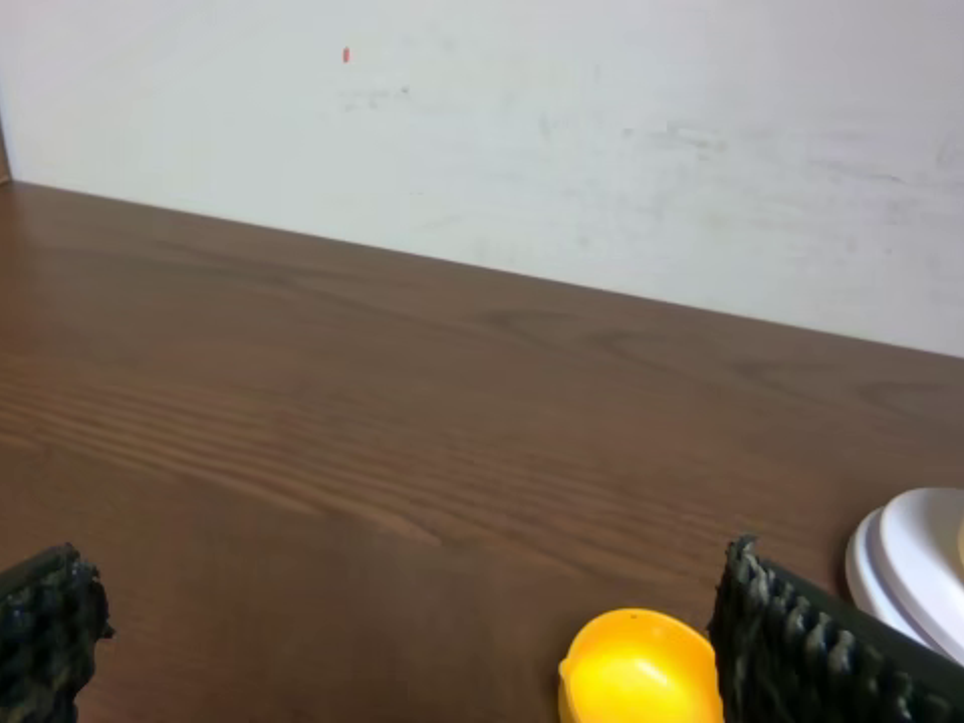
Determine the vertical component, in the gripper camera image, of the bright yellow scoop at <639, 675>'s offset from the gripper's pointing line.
Roughly 6.1 inches down.
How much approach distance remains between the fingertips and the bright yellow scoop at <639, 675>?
Estimated 4.2 inches.
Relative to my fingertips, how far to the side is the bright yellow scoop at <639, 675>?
3.6 inches to the right, more or less.
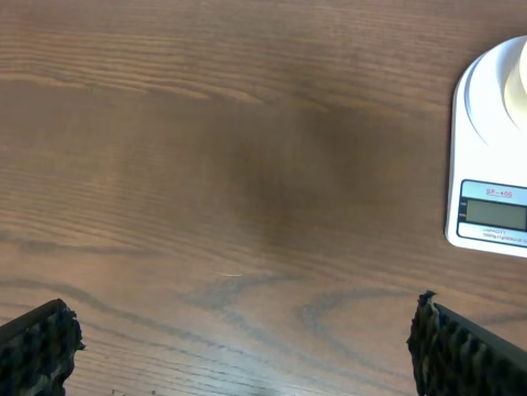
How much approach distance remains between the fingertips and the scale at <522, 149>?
Estimated 9.6 inches.
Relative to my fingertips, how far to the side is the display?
8.8 inches to the right, more or less.
